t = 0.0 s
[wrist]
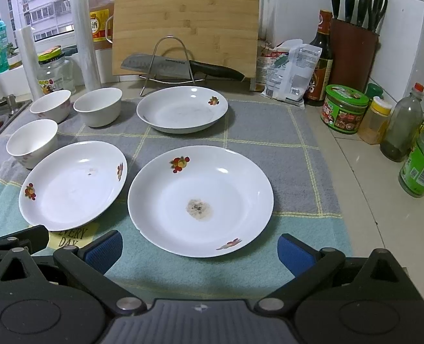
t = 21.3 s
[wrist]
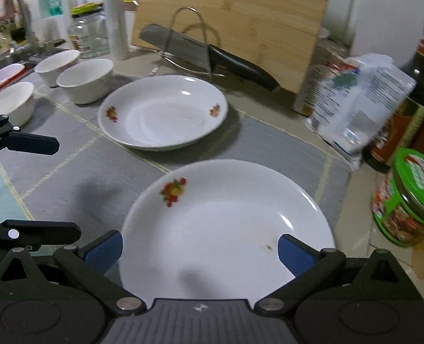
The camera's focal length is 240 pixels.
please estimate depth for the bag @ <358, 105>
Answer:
27.2cm
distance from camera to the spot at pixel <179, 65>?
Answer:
44.5cm
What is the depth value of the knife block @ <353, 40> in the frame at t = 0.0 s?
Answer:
43.0cm
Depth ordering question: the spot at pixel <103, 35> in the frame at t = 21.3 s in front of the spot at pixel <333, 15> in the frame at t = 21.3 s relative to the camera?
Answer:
no
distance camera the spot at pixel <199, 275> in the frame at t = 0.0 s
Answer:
24.9cm
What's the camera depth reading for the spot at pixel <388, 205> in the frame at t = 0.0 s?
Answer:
32.8cm
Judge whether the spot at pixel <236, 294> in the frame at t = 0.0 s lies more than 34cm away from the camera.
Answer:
no
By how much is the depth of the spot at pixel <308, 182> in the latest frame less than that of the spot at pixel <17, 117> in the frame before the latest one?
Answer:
24.1cm
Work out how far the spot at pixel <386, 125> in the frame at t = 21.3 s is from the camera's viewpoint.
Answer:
26.1cm
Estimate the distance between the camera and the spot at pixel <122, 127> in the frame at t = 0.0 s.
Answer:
45.9cm
